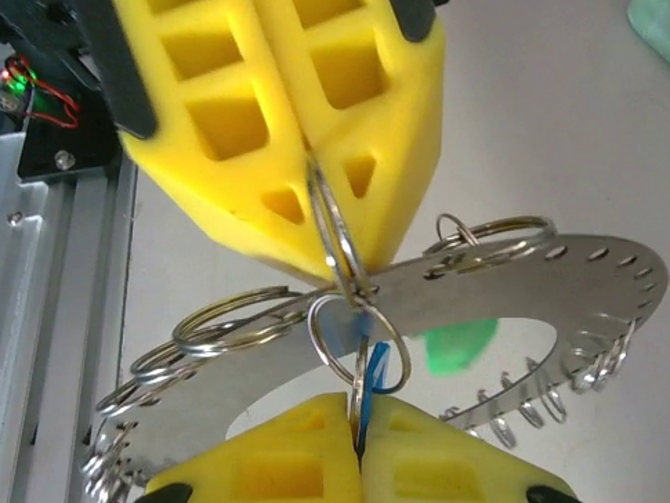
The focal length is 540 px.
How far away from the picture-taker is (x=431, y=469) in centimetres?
7.3

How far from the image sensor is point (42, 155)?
383 mm

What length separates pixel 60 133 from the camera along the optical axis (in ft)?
1.284

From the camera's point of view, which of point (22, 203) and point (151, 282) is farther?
point (22, 203)

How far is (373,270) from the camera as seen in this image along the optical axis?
8.3 cm

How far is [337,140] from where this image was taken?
0.079 meters

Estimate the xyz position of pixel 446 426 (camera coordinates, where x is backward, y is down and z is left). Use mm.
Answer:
(-80, 26, -17)

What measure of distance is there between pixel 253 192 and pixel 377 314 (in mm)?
28

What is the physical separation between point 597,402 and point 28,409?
30.4cm

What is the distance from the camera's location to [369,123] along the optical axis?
7.9cm

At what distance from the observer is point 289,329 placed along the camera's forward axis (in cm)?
9.7

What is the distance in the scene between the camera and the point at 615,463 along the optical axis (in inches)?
10.37

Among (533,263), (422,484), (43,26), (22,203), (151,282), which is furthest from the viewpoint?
(22,203)

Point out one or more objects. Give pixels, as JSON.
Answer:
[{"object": "blue-headed key", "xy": [380, 366]}, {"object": "keyring", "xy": [504, 228]}]

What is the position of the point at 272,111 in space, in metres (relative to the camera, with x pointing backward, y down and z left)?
(-0.079, -0.020, 0.009)

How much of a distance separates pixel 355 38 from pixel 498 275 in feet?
0.154

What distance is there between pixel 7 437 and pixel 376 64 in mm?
307

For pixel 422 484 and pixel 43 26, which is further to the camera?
pixel 43 26
